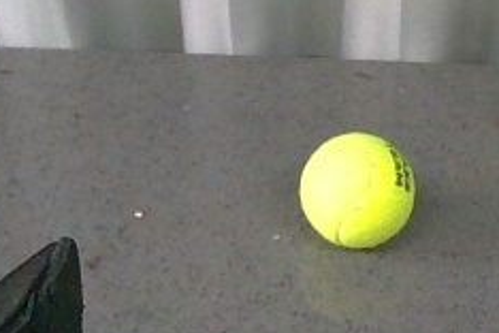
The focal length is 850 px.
(1) Where should a highlight box go to cover the tennis ball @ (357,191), right or left?
Solution: Right.
(2) If this photo were rotated 180 degrees, would the tennis ball end up left of centre?
Solution: Yes.
